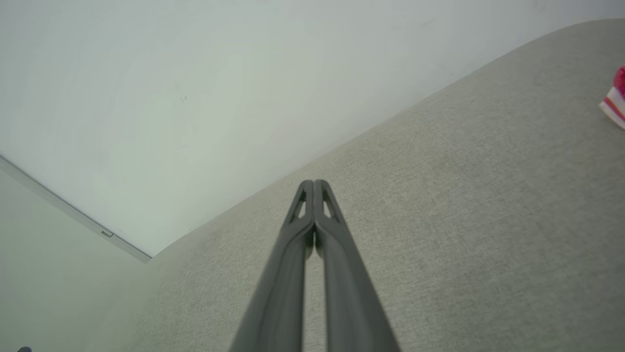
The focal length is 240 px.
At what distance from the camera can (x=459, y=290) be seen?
0.159 metres

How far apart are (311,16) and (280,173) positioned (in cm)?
40.0

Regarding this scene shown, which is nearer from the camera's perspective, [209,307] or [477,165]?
[477,165]

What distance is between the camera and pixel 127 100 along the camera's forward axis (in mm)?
608

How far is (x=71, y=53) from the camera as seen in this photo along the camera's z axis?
1.798 ft

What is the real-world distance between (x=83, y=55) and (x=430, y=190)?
0.797 metres

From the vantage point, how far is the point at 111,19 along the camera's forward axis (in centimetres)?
50.8

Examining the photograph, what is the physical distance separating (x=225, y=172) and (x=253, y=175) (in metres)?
0.085

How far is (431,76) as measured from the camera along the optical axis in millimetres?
545

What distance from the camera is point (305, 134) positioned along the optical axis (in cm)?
63.8

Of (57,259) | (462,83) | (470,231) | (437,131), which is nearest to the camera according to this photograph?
(470,231)

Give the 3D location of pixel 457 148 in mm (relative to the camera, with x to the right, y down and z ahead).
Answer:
(158, -27, 255)

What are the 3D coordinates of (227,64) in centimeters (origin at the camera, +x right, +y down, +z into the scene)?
(-19.3, -25.1, 55.0)

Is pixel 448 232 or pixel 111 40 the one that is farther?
pixel 111 40

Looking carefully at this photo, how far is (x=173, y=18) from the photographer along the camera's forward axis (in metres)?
0.503

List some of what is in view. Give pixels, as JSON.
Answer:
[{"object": "garment", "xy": [616, 100]}]

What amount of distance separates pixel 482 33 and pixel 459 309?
580 mm

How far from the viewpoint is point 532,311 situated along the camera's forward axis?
13.1 centimetres
